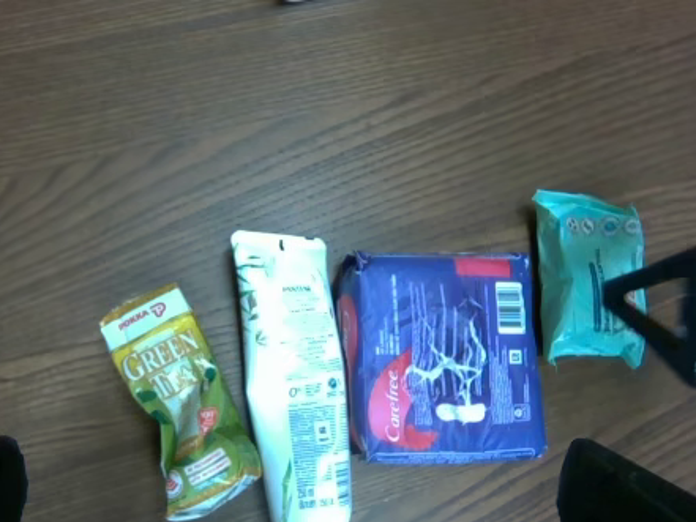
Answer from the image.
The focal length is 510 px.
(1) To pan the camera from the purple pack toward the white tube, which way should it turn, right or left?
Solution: left
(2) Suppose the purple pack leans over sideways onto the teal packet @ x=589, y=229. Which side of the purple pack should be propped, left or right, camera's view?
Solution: right
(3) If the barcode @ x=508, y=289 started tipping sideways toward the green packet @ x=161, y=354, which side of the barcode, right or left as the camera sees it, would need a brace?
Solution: left
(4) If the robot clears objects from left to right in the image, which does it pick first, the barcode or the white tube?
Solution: the white tube
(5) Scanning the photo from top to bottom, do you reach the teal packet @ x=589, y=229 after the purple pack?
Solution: no
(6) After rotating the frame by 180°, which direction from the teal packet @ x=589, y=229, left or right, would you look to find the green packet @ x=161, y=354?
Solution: right
